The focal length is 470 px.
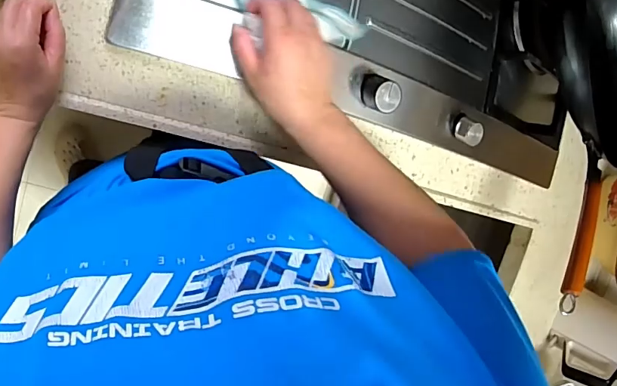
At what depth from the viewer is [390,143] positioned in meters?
0.59

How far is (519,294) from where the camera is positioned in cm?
86.5

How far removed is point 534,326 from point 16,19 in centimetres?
111.1

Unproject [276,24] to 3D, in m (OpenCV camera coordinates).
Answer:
(-0.024, -0.154, 0.410)

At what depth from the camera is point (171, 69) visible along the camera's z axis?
44.2cm

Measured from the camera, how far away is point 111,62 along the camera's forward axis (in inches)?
16.17

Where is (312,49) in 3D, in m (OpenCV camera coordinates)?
(0.008, -0.133, 0.425)

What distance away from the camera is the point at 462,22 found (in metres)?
0.60

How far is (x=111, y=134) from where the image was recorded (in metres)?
1.14

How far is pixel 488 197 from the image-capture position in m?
0.72

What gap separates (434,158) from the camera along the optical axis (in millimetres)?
634

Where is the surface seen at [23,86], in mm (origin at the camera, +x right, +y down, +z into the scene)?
(-238, -90, 332)

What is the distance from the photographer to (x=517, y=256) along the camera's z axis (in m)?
0.83
